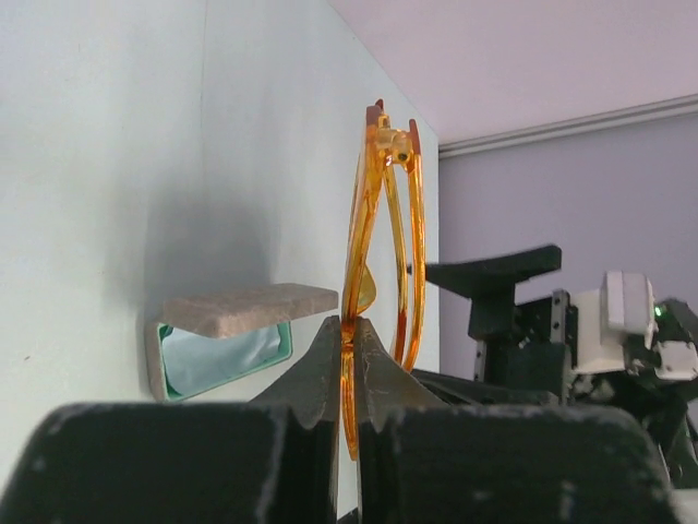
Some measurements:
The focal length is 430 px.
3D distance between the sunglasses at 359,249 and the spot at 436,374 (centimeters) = 23
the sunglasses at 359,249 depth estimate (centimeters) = 12
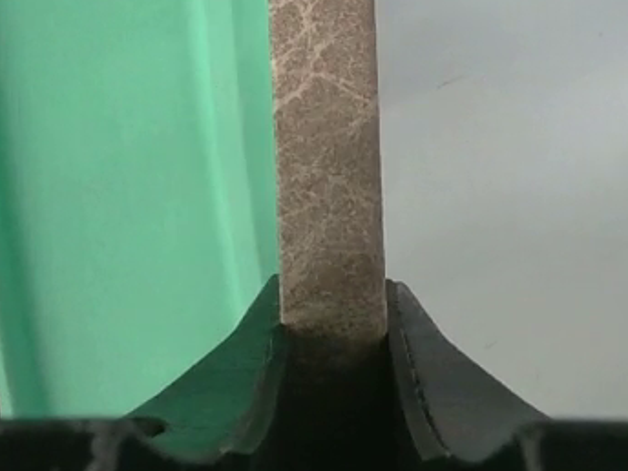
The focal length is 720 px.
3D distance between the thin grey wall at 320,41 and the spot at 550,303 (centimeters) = 46
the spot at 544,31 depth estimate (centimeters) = 63
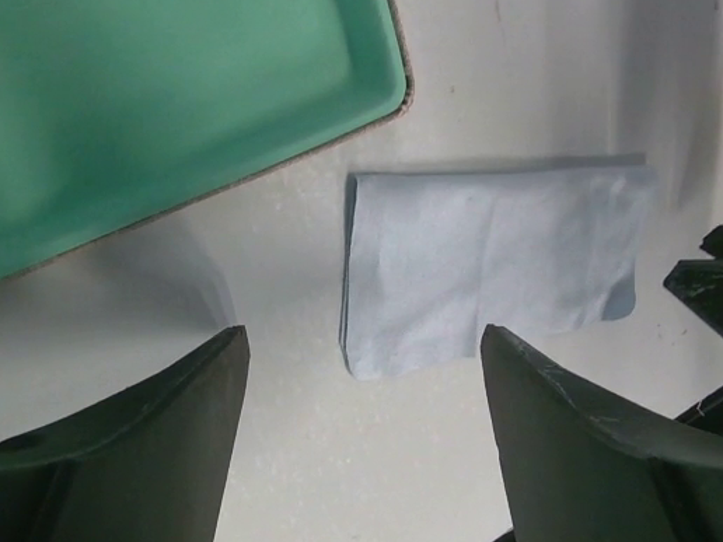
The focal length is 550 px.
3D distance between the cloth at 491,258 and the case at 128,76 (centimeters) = 13
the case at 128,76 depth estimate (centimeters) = 12
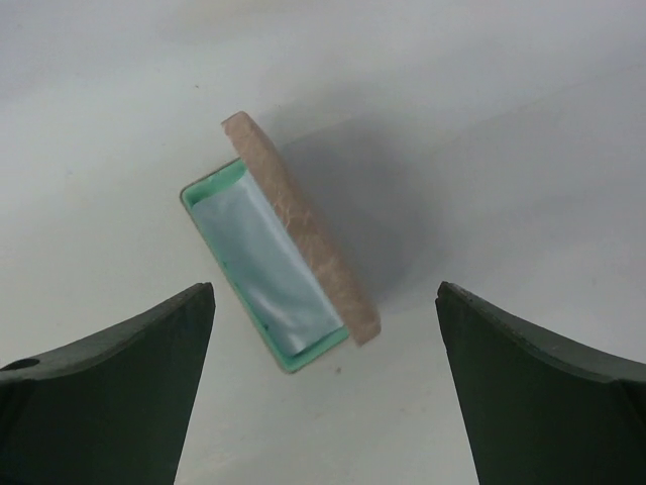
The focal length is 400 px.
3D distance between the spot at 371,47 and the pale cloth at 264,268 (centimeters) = 21
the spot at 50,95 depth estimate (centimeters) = 32
